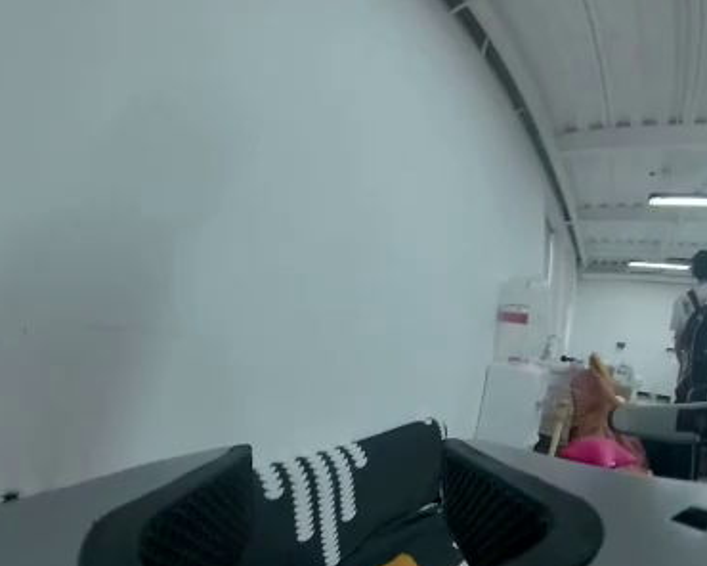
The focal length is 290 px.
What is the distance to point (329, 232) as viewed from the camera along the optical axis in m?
0.64

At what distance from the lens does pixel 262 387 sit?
52.0 cm

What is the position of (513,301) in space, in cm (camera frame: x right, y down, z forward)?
(80.5, 8.4, 134.9)

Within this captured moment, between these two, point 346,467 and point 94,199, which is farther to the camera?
point 346,467

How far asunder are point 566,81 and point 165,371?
2648mm

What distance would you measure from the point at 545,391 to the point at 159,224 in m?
1.61

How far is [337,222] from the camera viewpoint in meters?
0.66

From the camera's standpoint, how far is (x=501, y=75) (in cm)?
157.9

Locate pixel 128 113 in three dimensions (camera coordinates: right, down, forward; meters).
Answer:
(-0.351, -0.275, 0.353)

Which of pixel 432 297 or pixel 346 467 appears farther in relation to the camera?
pixel 432 297

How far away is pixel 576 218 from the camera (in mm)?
3081

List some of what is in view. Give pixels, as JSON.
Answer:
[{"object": "backpack", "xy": [704, 329]}]

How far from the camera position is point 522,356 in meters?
1.25

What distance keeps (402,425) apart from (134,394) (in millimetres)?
725

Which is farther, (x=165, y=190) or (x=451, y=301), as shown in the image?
(x=451, y=301)

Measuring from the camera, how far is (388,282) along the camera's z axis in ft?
2.58

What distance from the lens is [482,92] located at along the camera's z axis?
4.513 feet

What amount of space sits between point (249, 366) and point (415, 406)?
608 millimetres
